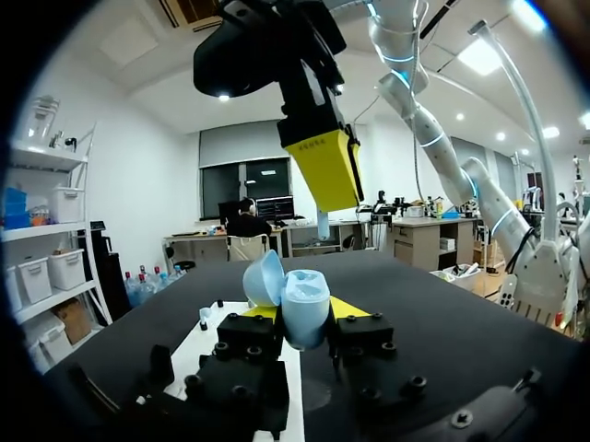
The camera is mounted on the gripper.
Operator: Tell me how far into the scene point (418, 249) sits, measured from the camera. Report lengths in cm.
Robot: Looks like 158.0 cm.
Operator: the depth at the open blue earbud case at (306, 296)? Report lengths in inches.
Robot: Close to 3.5 in.
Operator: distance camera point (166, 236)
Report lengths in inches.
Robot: 88.2 in from the camera.
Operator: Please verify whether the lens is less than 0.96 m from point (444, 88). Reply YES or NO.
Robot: NO.
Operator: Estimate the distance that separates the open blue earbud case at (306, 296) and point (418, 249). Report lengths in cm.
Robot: Roughly 183.9 cm in a straight line.
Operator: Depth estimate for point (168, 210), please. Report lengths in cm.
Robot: About 231.7 cm from the camera.
